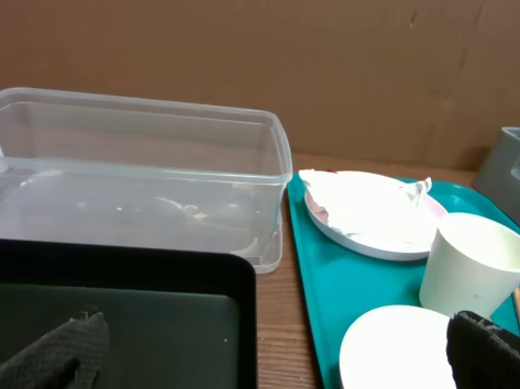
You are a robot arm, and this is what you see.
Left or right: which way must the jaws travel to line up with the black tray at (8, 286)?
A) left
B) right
A)

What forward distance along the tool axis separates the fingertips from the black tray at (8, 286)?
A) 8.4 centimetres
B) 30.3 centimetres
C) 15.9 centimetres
C)

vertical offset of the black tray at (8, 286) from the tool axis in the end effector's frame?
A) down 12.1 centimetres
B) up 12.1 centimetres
A)

